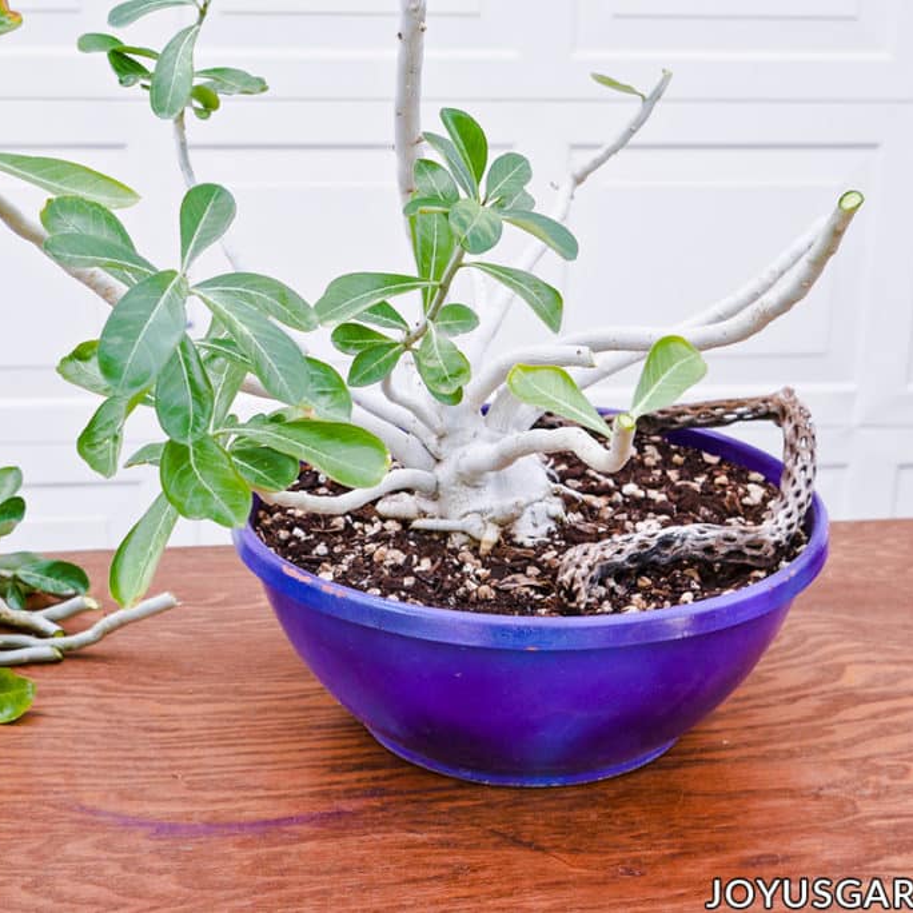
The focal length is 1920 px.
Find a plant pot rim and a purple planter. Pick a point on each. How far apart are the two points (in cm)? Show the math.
Plant pot rim: at (557, 626), depth ≈ 114.3 cm
Purple planter: at (533, 665), depth ≈ 115.9 cm
Difference in the image plane ≈ 2.8 cm
Depth difference = 115.9 − 114.3 = 1.6 cm
Total distance = √(difference in the image plane² + depth difference²) = √(2.8² + 1.6²) = 3.2 cm
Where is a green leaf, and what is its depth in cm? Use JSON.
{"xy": [60, 178], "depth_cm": 111.3}
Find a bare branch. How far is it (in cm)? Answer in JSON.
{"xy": [0, 207], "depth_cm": 113.8}
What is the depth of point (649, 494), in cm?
138.7
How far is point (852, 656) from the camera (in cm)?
146.4
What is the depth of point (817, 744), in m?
1.33
